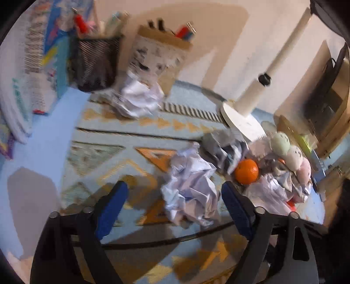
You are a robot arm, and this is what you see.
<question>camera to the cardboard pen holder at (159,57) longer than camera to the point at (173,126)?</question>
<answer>No</answer>
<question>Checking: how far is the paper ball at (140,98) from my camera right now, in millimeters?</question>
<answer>151 mm</answer>
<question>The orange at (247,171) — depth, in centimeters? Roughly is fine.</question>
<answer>16 cm</answer>
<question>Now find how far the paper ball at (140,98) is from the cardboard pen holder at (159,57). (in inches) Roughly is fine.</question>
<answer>3 in</answer>
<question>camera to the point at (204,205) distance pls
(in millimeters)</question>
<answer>116 mm</answer>
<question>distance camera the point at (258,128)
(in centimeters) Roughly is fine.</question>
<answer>30 cm</answer>
